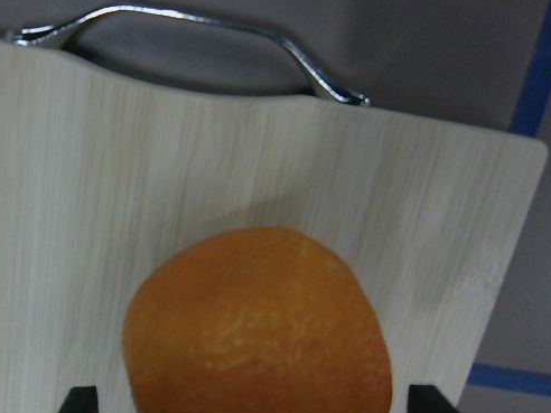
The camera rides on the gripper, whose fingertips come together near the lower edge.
<question>To aim the TCP right at the orange at (259,354), is that up or down in the image?</question>
<answer>up</answer>
